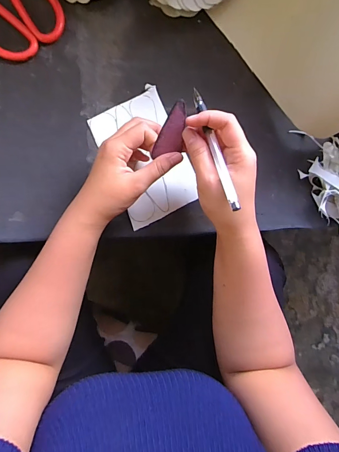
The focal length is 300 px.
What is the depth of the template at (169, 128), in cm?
29.5
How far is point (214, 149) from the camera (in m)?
0.282
